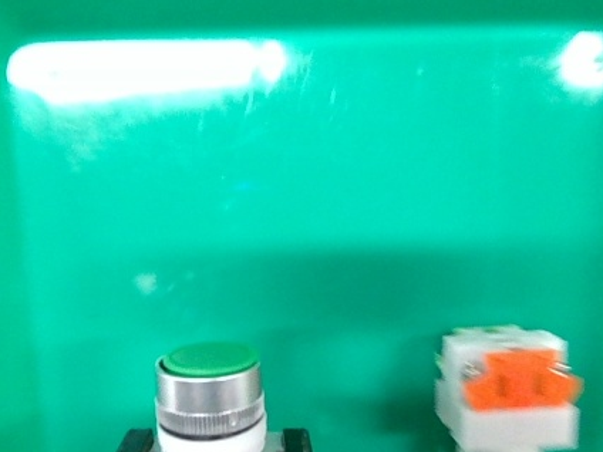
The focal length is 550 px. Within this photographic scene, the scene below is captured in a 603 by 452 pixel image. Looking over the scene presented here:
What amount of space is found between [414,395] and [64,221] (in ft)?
0.471

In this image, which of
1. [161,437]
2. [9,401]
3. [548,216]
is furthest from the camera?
[548,216]

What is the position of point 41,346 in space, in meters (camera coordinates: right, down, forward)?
(-0.096, 0.044, 0.193)

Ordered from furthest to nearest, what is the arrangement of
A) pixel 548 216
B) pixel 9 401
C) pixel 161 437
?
pixel 548 216 > pixel 9 401 > pixel 161 437

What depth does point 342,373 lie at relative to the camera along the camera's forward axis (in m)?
0.203

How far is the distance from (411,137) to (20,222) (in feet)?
0.459

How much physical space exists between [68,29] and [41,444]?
5.90 inches

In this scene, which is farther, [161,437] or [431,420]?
[431,420]

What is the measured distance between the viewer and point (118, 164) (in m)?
0.189

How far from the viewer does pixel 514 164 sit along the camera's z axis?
200 millimetres

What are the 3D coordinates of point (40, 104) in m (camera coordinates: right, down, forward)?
(-0.089, -0.042, 0.185)

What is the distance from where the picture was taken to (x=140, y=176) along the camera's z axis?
0.190m

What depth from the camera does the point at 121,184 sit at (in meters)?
0.190

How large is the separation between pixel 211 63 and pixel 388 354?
0.397 feet

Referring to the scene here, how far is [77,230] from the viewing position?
0.624 feet

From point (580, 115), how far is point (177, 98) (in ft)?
0.453

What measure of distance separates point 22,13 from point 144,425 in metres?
0.148

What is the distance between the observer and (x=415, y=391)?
0.678ft

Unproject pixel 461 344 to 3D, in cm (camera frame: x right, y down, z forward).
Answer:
(5.4, 4.0, 18.8)

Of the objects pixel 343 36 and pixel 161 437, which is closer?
pixel 161 437

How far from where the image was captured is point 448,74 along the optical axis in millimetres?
195

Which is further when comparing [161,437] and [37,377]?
[37,377]

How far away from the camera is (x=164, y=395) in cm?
12.9
